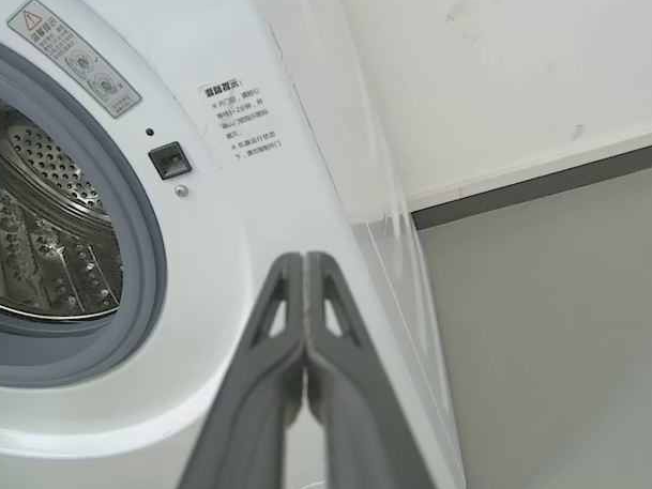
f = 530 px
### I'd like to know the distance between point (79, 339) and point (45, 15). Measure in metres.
0.320

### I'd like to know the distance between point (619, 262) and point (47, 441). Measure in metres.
0.781

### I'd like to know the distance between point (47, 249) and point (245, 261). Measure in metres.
0.547

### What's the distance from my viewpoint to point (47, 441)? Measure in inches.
20.5

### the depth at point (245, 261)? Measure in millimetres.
363

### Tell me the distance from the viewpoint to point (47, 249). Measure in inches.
30.4

